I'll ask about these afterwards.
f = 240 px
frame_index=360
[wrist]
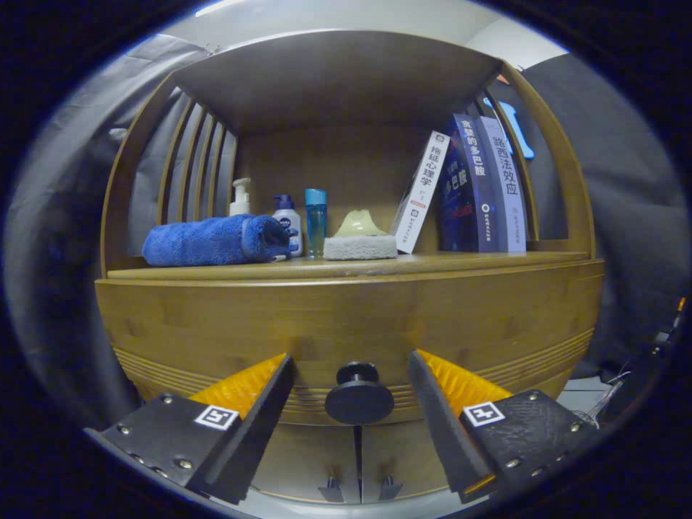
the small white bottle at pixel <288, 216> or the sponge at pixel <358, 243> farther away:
the small white bottle
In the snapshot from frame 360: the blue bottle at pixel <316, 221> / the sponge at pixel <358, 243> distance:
23.2 cm
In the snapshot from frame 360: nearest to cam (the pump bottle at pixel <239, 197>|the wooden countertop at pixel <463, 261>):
the wooden countertop
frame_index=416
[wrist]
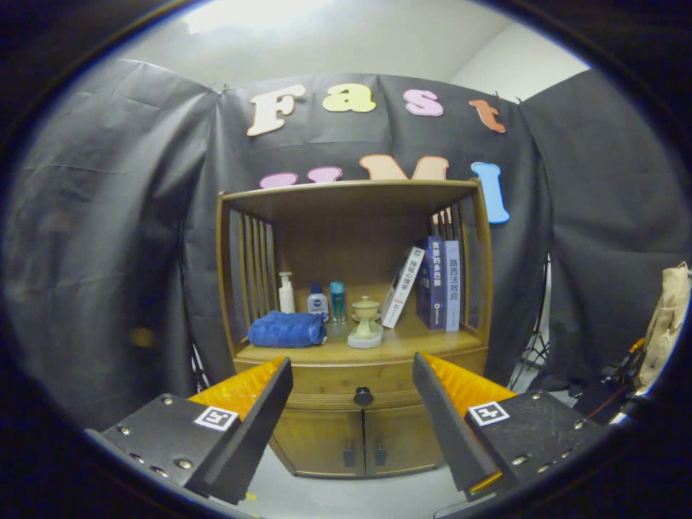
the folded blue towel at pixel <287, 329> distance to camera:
48.6 cm
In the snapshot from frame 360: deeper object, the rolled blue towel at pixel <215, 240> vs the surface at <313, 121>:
the surface at <313, 121>
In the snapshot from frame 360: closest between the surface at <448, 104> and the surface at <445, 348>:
the surface at <445, 348>
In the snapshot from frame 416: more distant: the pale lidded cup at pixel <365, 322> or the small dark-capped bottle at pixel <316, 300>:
the small dark-capped bottle
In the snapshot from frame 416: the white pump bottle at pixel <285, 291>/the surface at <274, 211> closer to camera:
the surface at <274, 211>
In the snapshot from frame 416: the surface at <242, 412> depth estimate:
7.2 cm
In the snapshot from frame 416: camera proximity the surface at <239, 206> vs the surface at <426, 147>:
the surface at <239, 206>
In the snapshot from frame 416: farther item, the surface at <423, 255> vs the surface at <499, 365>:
the surface at <499, 365>
